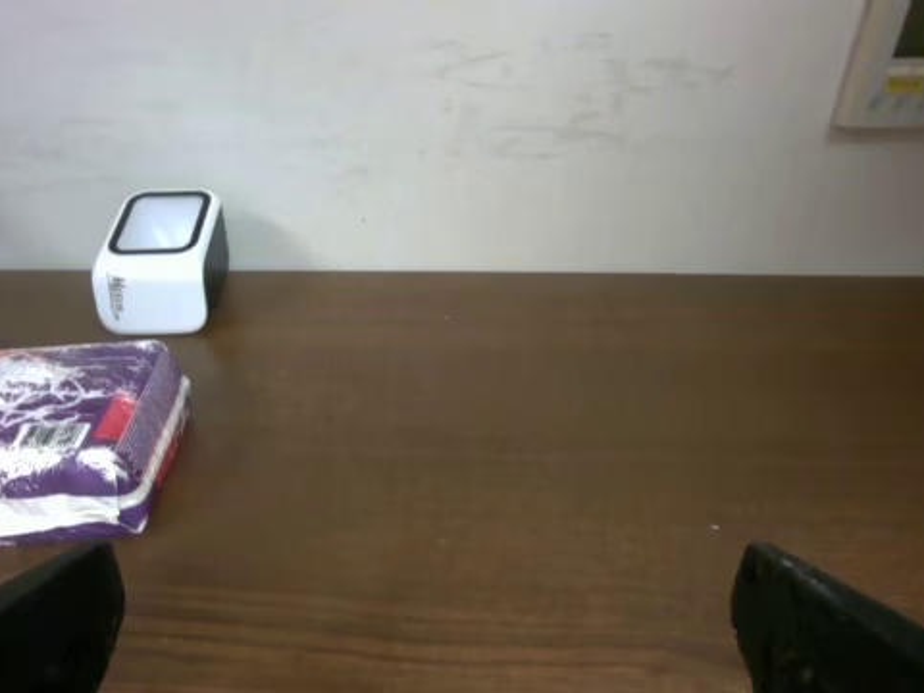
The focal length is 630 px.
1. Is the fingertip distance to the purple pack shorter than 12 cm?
no
